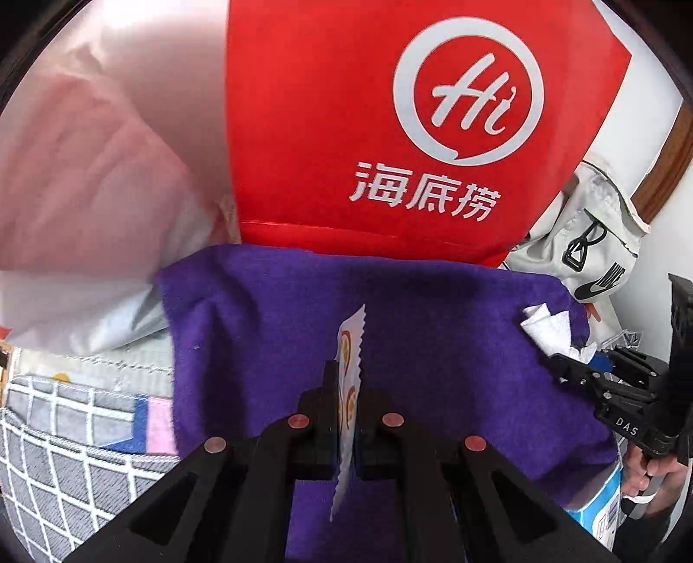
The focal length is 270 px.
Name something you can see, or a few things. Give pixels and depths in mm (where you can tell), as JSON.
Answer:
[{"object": "red paper bag", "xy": [390, 130], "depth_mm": 105}, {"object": "thin white sachet", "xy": [349, 390]}, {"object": "purple towel", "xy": [433, 347], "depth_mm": 187}, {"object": "white plastic bag", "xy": [87, 173]}]

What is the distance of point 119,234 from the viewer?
8.8cm

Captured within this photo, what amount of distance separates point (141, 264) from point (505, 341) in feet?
0.888

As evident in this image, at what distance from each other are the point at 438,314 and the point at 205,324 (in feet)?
0.543

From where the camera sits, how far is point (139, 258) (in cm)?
10.6

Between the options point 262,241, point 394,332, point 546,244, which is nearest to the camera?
point 262,241

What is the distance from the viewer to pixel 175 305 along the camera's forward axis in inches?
4.82

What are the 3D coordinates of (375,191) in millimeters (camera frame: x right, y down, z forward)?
(18, -60, 137)

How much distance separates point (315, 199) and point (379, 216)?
4.0 centimetres

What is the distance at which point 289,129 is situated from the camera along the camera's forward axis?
10.2 cm

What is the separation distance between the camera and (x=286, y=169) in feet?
0.399

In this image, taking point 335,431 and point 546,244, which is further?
point 546,244

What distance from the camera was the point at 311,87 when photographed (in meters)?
0.084

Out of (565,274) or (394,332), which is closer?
(394,332)

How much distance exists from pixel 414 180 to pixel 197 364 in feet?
0.488

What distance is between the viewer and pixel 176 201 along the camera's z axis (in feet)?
0.395

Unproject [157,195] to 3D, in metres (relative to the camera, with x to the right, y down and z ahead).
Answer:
(-0.095, -0.054, 0.105)

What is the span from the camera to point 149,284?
117mm
